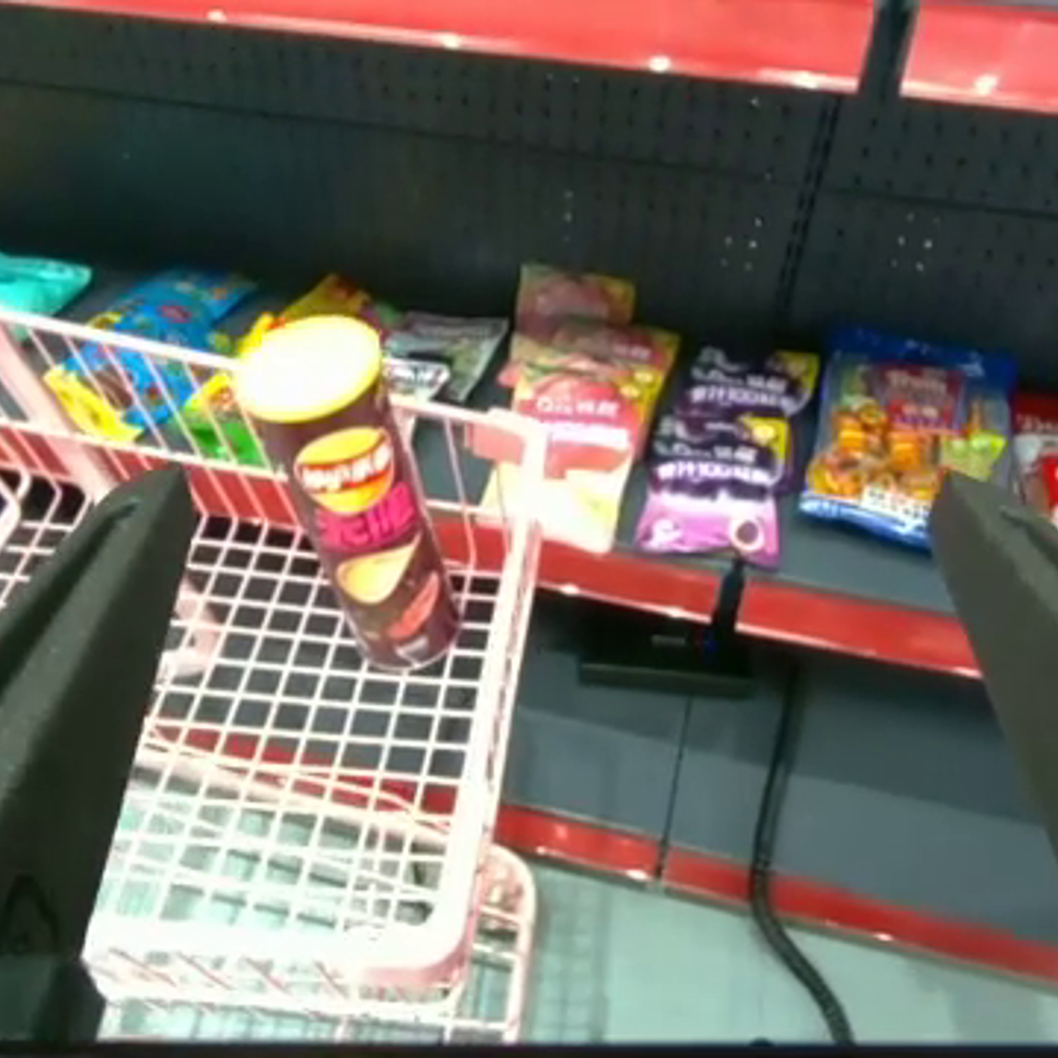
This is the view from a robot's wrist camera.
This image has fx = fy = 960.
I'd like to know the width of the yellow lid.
67 mm
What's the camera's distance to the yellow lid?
433 mm
